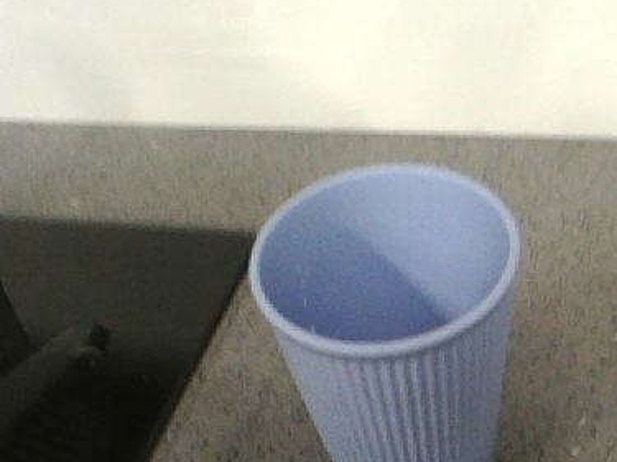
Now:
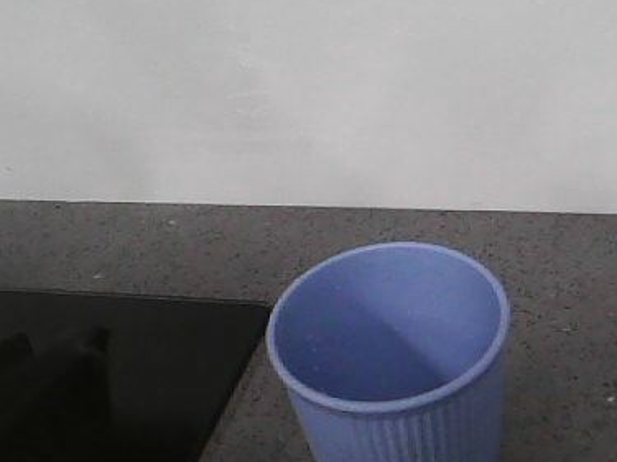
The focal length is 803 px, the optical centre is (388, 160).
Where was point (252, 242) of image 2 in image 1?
[238, 167]
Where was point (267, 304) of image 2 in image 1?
[253, 233]
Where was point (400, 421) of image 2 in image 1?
[398, 365]
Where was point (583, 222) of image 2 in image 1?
[590, 148]
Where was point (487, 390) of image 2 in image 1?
[494, 332]
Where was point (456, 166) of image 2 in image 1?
[456, 88]
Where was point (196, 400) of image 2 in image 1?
[178, 333]
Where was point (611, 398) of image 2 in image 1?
out of view
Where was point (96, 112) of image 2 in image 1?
[68, 26]
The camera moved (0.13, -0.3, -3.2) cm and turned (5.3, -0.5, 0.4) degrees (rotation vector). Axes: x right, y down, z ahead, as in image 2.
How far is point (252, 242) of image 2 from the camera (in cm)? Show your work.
Same point in image 1: (238, 167)
Lens distortion: small
Corrected for the turn = (238, 167) rotated by (-5.3, 0.5, -0.4) degrees = (245, 243)
Shift in x = 245 − 252 = -7 px, too small to triangulate
Estimated depth ≈ 51.5 cm
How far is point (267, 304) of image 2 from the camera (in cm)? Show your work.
Same point in image 1: (253, 233)
Lens distortion: small
Corrected for the turn = (253, 233) rotated by (-5.3, 0.5, -0.4) degrees = (259, 310)
Shift in x = 259 − 267 = -8 px, too small to triangulate
Estimated depth ≈ 44.9 cm
